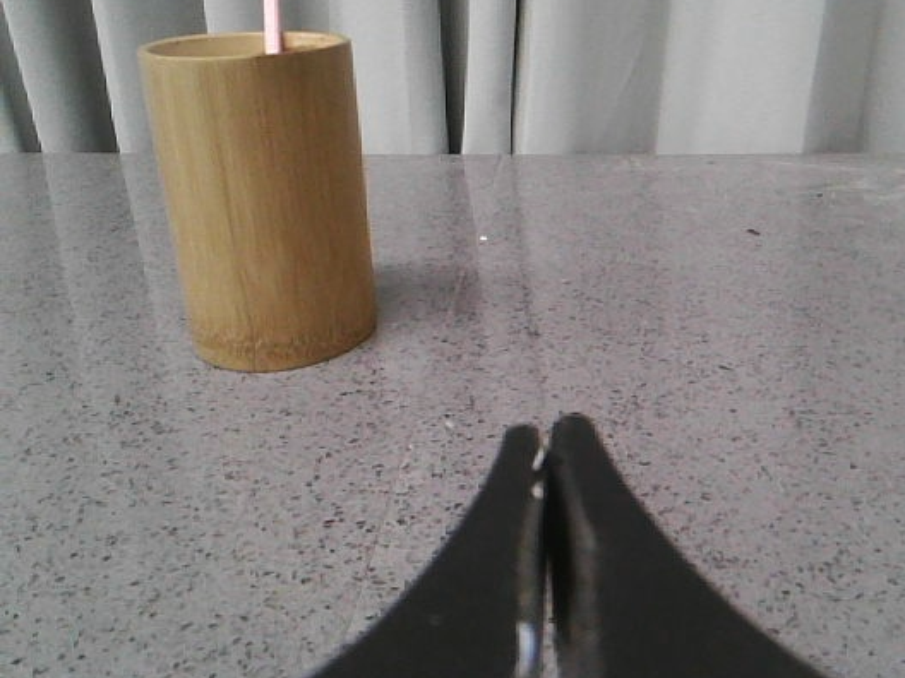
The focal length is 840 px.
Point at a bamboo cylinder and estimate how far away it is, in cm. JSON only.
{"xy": [257, 141], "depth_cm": 31.2}
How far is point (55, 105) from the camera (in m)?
0.693
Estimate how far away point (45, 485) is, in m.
0.279
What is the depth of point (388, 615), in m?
0.071
